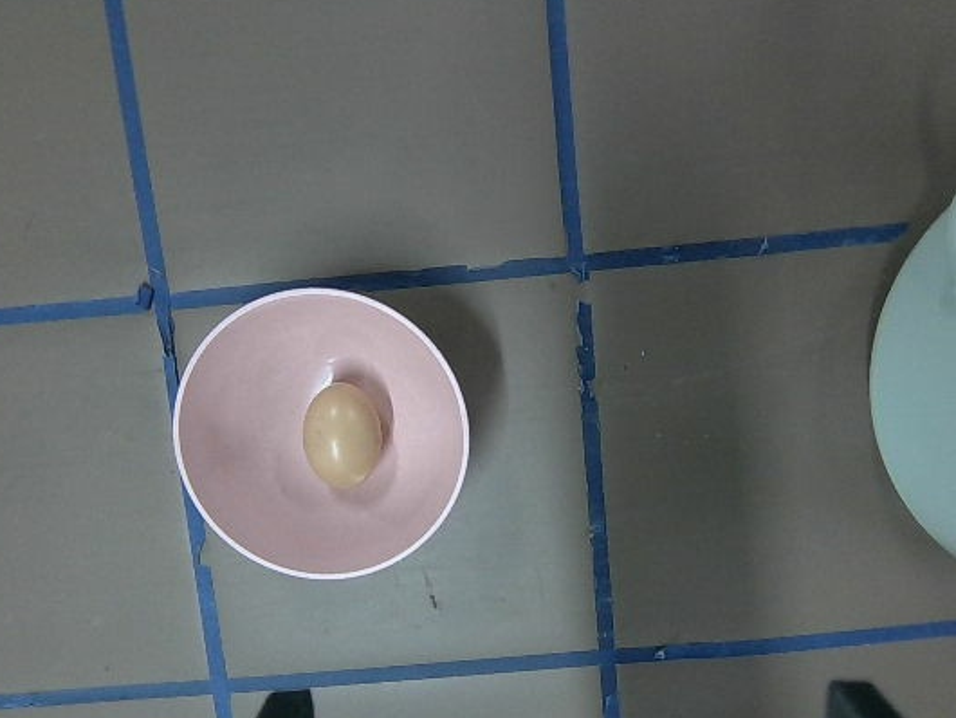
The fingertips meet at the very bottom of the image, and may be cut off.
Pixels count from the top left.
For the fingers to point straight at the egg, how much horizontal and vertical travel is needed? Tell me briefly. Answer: That's 9.9 cm left and 1.6 cm up.
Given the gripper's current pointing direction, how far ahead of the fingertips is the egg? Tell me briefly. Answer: Around 29.5 cm forward.
